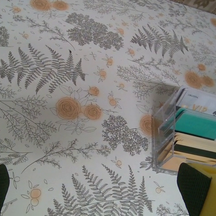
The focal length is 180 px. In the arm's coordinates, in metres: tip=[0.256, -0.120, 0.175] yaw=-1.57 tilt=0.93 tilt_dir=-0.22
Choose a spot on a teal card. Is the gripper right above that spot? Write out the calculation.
Teal card: pixel (200, 126)
Spot straight below the gripper: (58, 184)
Gap right in the picture ≈ 0.205 m
Gap up in the picture ≈ 0.081 m
Picture right, in the arm's axes = (cos(yaw), sin(yaw)) = (cos(-1.57), sin(-1.57)) = (0.001, -1.000)
Picture up, in the arm's axes = (-sin(yaw), cos(yaw)) = (1.000, 0.001)
Move = gap right * picture right + gap up * picture up = 0.205 * (0.001, -1.000) + 0.081 * (1.000, 0.001) = (0.081, -0.205) m
Goal = tip + move = (0.256, -0.120) + (0.081, -0.205) = (0.337, -0.325) m
Distance to move = sqrt(0.081^2 + (-0.205)^2) = 0.220 m
Lined up (within 0.02 m)? 0.220 >= 0.02, so no
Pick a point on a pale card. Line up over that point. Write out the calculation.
Pale card: pixel (207, 101)
Spot straight below the gripper: (58, 184)
Gap right in the picture ≈ 0.214 m
Gap up in the picture ≈ 0.117 m
Picture right, in the arm's axes = (cos(yaw), sin(yaw)) = (cos(-1.57), sin(-1.57)) = (0.001, -1.000)
Picture up, in the arm's axes = (-sin(yaw), cos(yaw)) = (1.000, 0.001)
Move = gap right * picture right + gap up * picture up = 0.214 * (0.001, -1.000) + 0.117 * (1.000, 0.001) = (0.117, -0.214) m
Goal = tip + move = (0.256, -0.120) + (0.117, -0.214) = (0.373, -0.334) m
Distance to move = sqrt(0.117^2 + (-0.214)^2) = 0.244 m
Lined up already (within 0.02 m)? 0.244 >= 0.02, so no
